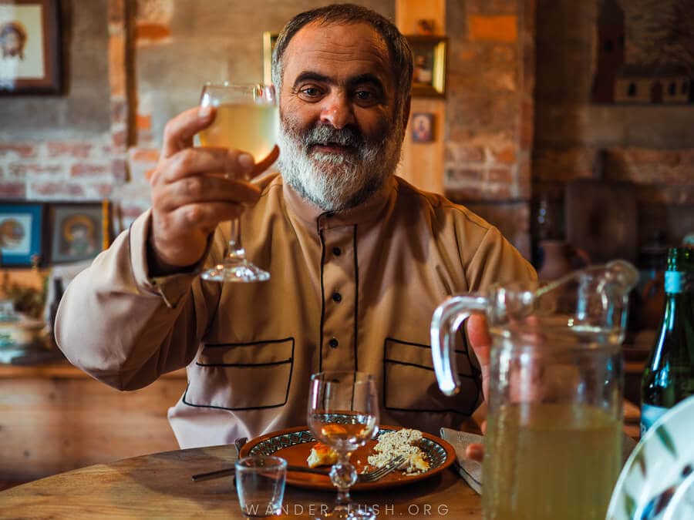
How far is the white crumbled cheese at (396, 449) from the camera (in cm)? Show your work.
Opposite edges: (367, 459), (427, 459)
Real size ≈ 8.4 cm
Size in pixels = 427 − 367 = 60 px
Focal length ≈ 700 px
Distance from the camera = focal length × real size ÷ size in pixels = 700 × 8.4 ÷ 60 = 98.0 cm
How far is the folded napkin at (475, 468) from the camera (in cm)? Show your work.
Opposite edges: (440, 437), (635, 444)
Real size ≈ 27.1 cm
Size in pixels = √((635 − 440)² + (444 − 437)²) = 195 px
Distance from the camera = focal length × real size ÷ size in pixels = 700 × 27.1 ÷ 195 = 97.3 cm
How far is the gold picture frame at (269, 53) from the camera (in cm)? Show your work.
Opposite edges: (271, 31), (264, 83)
Real size ≈ 27.8 cm
Size in pixels = √((271 − 264)² + (83 − 31)²) = 52 px
Distance from the camera = focal length × real size ÷ size in pixels = 700 × 27.8 ÷ 52 = 374.2 cm
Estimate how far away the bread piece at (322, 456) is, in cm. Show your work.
Opposite edges: (306, 458), (337, 458)
Real size ≈ 4.1 cm
Size in pixels = 337 − 306 = 31 px
Distance from the camera = focal length × real size ÷ size in pixels = 700 × 4.1 ÷ 31 = 92.6 cm
